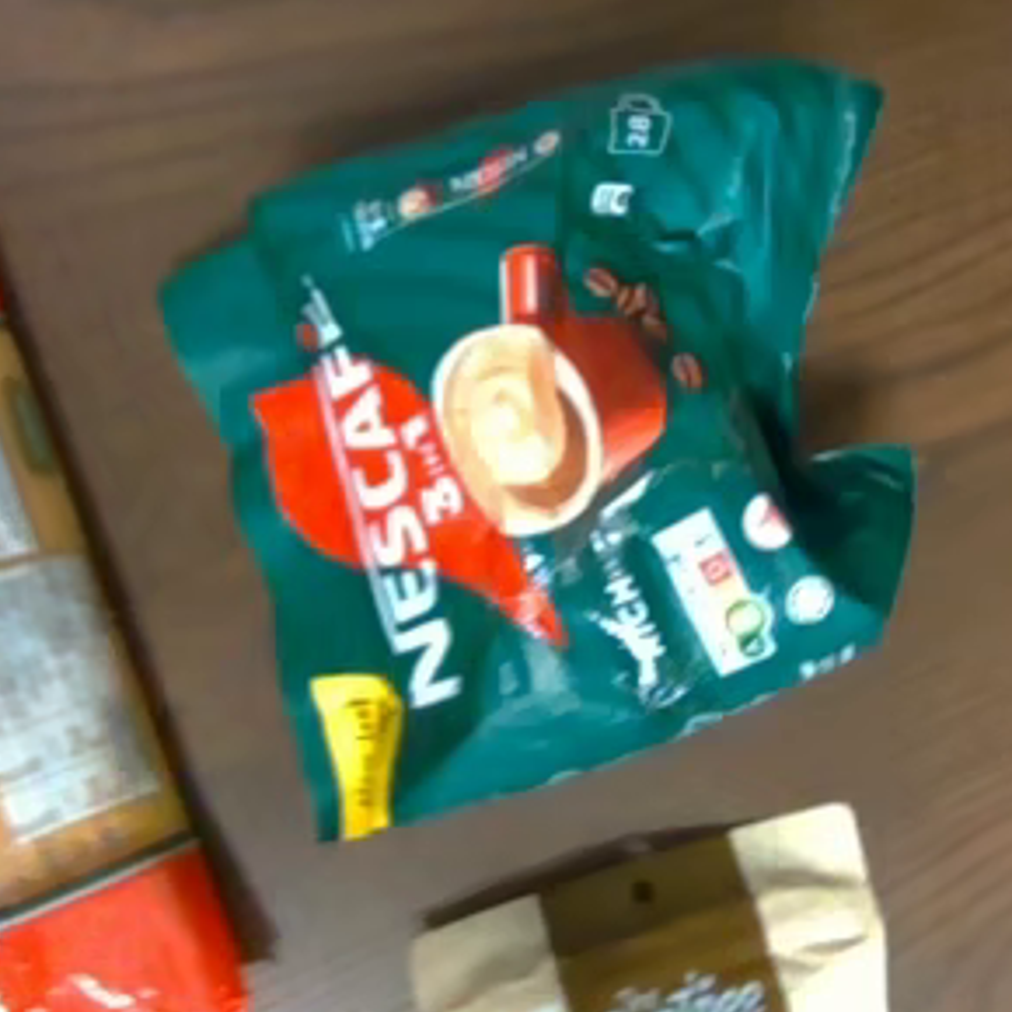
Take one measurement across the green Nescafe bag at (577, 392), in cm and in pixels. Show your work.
Real size ≈ 18.2 cm
Endpoints: (494, 120), (682, 734)
Size in the image = √((682 − 494)² + (734 − 120)²) = 642 px
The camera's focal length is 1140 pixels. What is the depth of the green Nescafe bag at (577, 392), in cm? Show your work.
Depth = focal length × real size / size in the image = 1140 × 18.2 / 642 = 32.3 cm
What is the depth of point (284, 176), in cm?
40.1
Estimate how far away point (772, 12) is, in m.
0.427
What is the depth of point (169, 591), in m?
0.382
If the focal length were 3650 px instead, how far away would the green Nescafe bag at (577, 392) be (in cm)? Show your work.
Depth = focal length × real size / size in the image = 3650 × 18.2 / 642 = 103.5 cm
